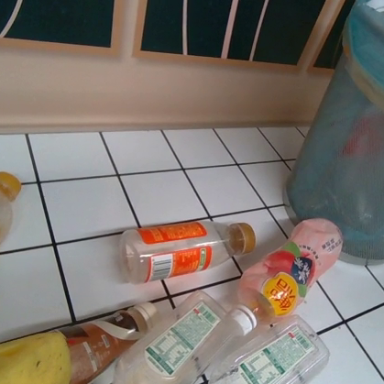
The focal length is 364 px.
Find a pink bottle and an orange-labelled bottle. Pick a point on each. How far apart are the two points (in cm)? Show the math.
Pink bottle: pixel (298, 267), depth ≈ 40.6 cm
Orange-labelled bottle: pixel (181, 253), depth ≈ 38.1 cm
Difference across the image ≈ 12.8 cm
Depth difference = 40.6 - 38.1 = 2.5 cm
Straight-line distance = √(difference across the image² + depth difference²) = √(12.8² + 2.5²) = 13.0 cm
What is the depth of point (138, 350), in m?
0.300
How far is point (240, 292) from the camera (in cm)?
39.3
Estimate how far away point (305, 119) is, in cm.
82.6
